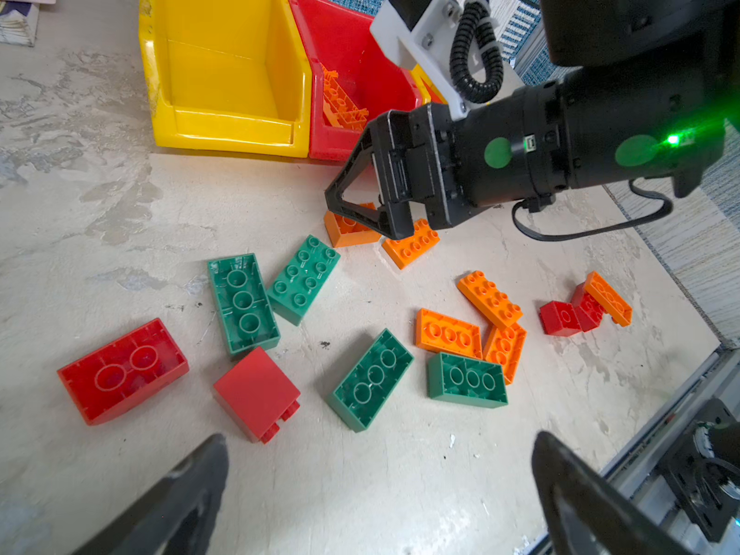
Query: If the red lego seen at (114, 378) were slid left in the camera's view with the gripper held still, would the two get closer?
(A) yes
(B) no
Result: (B) no
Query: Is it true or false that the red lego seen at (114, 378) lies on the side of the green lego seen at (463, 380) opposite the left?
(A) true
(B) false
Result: (B) false
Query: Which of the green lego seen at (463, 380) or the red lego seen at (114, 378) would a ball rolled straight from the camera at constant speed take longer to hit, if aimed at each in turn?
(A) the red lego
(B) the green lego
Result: (B) the green lego
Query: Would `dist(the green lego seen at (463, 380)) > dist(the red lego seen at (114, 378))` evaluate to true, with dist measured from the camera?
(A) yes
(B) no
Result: (A) yes
